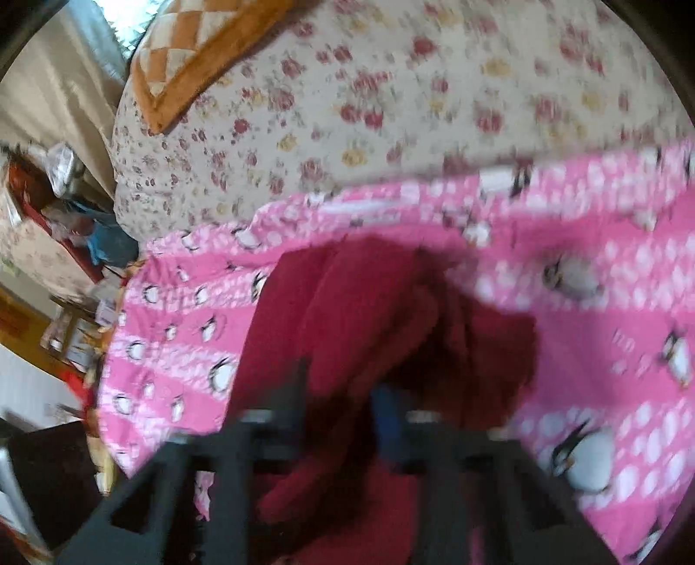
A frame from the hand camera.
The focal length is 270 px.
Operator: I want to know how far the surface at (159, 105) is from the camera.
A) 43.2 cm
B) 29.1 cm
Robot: B)
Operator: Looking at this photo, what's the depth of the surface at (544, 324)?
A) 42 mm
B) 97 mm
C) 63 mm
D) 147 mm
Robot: D)
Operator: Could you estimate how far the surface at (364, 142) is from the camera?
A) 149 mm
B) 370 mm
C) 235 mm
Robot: C)
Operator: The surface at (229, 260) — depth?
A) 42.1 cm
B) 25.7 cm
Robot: A)
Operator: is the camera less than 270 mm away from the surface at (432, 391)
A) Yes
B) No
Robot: A)
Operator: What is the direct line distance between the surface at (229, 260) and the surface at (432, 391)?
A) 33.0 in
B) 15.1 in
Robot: B)
